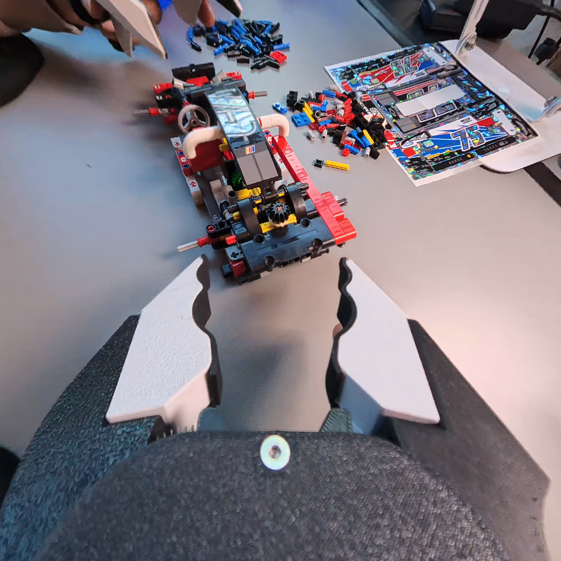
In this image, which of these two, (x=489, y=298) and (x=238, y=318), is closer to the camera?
(x=238, y=318)

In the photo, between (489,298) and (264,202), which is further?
(489,298)

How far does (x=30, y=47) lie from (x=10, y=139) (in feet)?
0.422

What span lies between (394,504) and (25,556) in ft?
0.203

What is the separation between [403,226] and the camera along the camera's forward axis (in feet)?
0.734

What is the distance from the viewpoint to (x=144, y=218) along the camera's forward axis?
205mm

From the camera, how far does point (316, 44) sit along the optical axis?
1.089 feet

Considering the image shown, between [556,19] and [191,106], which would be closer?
[191,106]

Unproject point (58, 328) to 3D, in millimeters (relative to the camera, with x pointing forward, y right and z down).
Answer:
(165, -152, 32)

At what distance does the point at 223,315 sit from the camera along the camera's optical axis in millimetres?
178

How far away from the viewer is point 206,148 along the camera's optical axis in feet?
0.579

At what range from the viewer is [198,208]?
0.699 feet

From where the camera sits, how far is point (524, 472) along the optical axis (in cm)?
15.4

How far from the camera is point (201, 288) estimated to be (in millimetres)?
103

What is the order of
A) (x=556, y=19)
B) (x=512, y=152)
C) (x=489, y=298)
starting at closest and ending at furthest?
(x=489, y=298) < (x=512, y=152) < (x=556, y=19)

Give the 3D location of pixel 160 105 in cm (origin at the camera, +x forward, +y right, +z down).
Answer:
(22.3, -11.1, -16.0)

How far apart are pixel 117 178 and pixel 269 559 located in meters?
0.268

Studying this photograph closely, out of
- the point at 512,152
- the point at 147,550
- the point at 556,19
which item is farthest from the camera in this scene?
the point at 556,19

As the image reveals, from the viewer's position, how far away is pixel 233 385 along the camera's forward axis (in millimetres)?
161

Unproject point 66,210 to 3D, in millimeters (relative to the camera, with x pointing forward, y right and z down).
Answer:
(201, -178, -59)

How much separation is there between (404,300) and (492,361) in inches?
2.83

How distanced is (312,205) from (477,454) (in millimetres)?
143

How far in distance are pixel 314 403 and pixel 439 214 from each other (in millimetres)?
204
